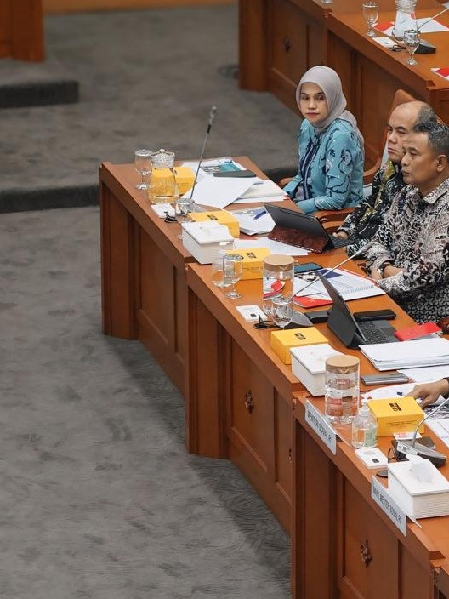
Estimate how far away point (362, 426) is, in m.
8.891
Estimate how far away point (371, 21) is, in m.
15.883
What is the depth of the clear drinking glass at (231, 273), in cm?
1088.3
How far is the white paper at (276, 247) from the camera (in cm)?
1171.1
